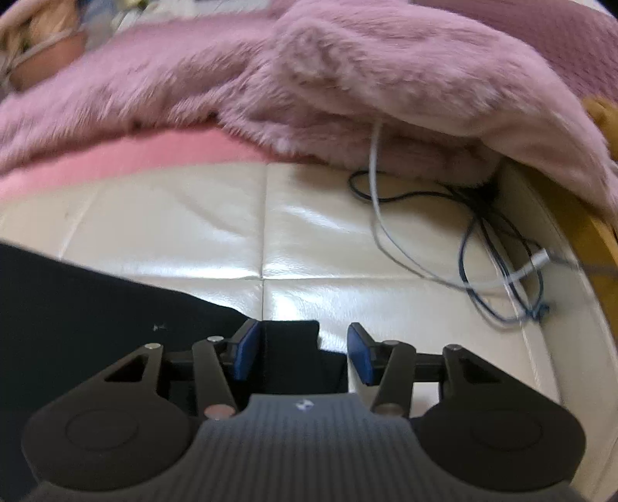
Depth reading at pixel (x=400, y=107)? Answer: 17.5 centimetres
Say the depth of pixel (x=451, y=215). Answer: 25.4 centimetres
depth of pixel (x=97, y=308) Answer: 16.3 centimetres
